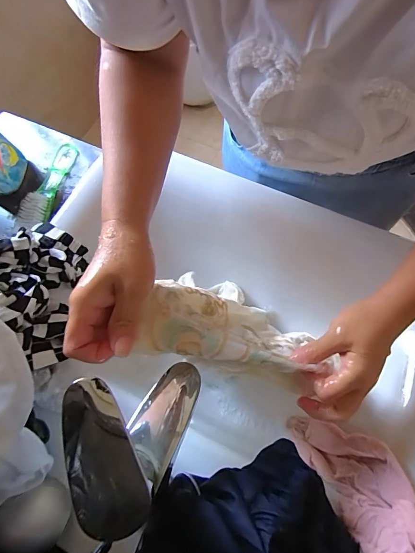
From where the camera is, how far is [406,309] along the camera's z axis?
0.288 metres

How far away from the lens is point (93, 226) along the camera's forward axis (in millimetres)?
472

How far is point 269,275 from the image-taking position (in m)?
0.554

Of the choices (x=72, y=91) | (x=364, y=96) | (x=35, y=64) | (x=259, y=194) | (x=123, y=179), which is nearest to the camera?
(x=364, y=96)

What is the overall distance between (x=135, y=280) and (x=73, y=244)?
219 millimetres

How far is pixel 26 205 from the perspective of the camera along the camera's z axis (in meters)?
0.576

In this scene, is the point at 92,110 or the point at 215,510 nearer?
the point at 215,510

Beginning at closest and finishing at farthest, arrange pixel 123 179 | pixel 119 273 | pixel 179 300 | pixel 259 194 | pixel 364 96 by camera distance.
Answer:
pixel 364 96 < pixel 119 273 < pixel 123 179 < pixel 179 300 < pixel 259 194

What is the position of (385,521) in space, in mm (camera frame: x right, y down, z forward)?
(160, 215, 296)

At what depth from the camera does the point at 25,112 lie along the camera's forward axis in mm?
1171

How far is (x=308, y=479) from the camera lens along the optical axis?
0.944 ft

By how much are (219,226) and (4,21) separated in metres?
1.128

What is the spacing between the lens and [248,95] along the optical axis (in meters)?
0.245

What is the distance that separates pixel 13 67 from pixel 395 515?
1.465 m

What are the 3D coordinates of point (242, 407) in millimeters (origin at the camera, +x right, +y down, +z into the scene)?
(53, 180, 477)

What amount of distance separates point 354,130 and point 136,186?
194 millimetres

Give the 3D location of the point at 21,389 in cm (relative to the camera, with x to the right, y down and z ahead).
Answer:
(-15.9, 9.5, 32.2)

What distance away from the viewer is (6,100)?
3.643 feet

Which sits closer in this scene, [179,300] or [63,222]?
[179,300]

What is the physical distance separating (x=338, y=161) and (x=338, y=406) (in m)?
0.228

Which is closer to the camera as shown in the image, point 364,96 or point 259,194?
point 364,96

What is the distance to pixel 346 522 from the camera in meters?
0.309

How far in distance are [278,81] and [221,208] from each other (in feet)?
1.094
